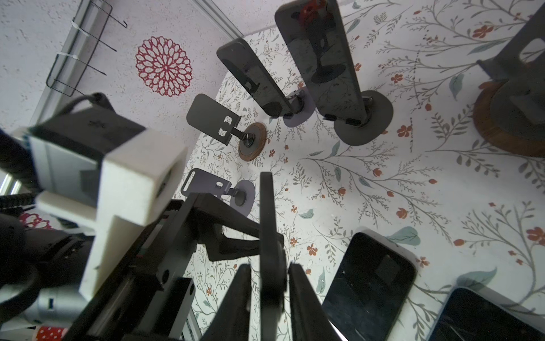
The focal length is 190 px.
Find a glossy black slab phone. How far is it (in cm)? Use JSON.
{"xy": [309, 22], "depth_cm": 16.9}
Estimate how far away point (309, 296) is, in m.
0.070
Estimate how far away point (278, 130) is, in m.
0.417
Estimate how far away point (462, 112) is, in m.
0.217
